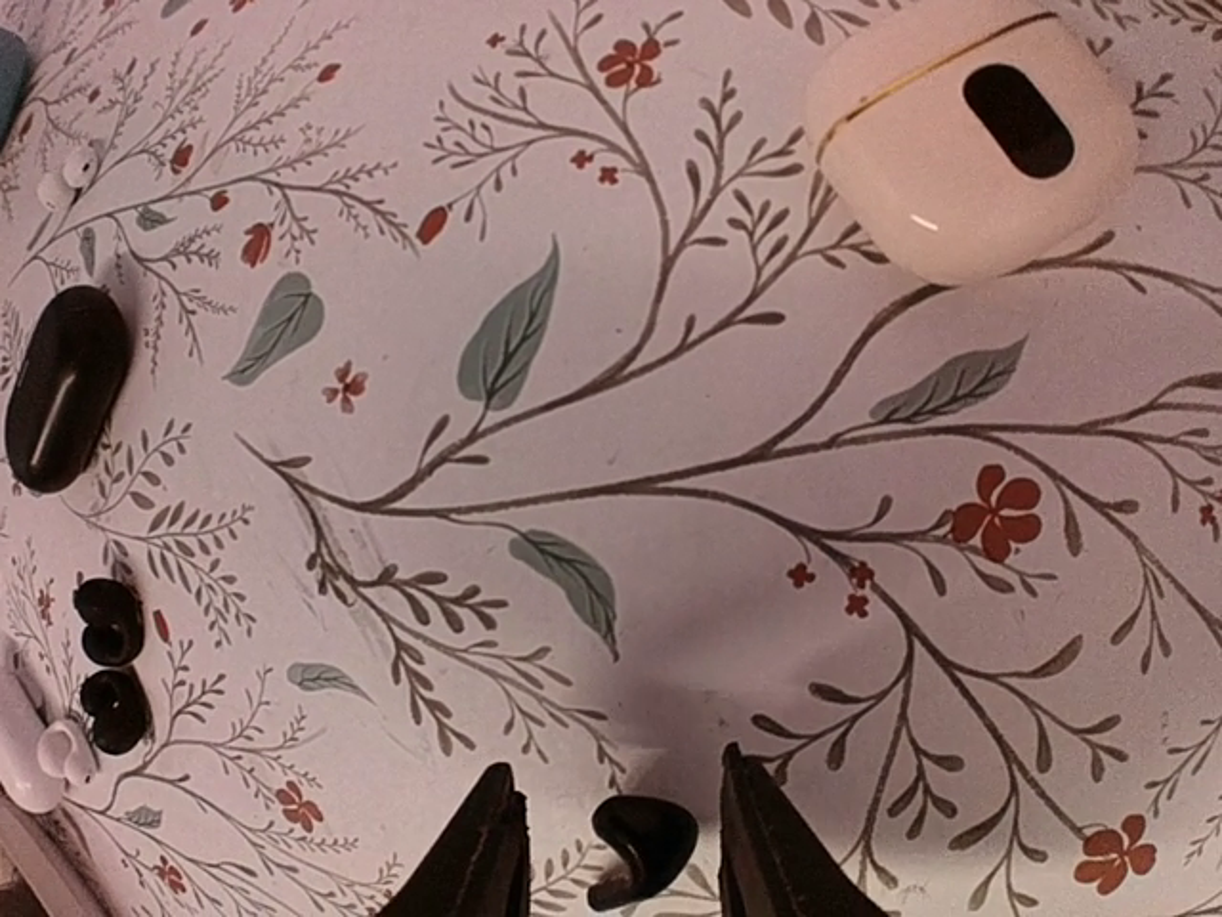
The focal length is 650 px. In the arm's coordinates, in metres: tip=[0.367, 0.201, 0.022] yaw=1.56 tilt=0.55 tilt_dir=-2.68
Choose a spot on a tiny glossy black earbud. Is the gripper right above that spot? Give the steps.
Tiny glossy black earbud: pixel (642, 843)
Where the gripper would land: (643, 752)
Gap right in the picture ≈ 0.002 m
Gap up in the picture ≈ -0.013 m
Picture right, in the arm's axes = (cos(yaw), sin(yaw)) = (cos(1.56), sin(1.56)) = (0.011, 1.000)
Picture up, in the arm's axes = (-sin(yaw), cos(yaw)) = (-1.000, 0.011)
Move = gap right · picture right + gap up · picture up = 0.002 · (0.011, 1.000) + (-0.013) · (-1.000, 0.011) = (0.013, 0.002) m
New position = tip + move = (0.367, 0.201) + (0.013, 0.002) = (0.380, 0.203) m
Length of the move = √(0.013² + 0.002²) = 0.013 m
Lined up (within 0.02 m)? 0.013 < 0.02, so yes
